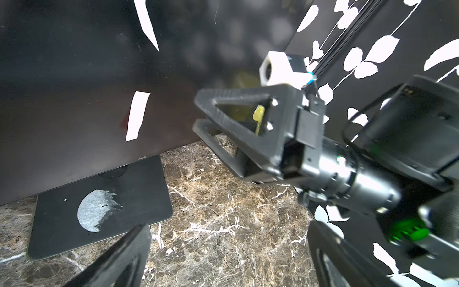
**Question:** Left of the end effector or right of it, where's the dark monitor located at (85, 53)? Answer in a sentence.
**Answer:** For alignment with the dark monitor located at (85, 53), the direction of travel is left.

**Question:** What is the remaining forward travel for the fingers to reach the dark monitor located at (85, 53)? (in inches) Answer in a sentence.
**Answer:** Looking down the gripper's axis, the fingertips are behind the dark monitor located at (85, 53) by 4.2 in.

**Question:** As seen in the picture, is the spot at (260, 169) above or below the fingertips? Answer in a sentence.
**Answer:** The spot at (260, 169) appears above the fingertips in the picture.

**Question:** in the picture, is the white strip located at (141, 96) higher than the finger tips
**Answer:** Yes.

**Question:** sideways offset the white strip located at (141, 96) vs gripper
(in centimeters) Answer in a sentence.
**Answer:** The lateral move that lines the hand up with the white strip located at (141, 96) is 11.5 cm to the left.

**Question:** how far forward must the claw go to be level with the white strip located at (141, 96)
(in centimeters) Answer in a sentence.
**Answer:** The forward distance from the fingertips along the gripper's axis to the white strip located at (141, 96) is 15.6 cm.

